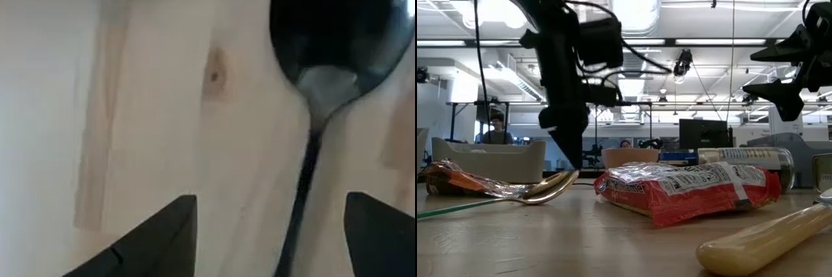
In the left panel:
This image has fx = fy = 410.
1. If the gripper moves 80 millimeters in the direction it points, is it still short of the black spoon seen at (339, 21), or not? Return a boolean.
false
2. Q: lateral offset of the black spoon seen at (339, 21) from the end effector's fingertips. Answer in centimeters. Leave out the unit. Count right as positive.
2.1
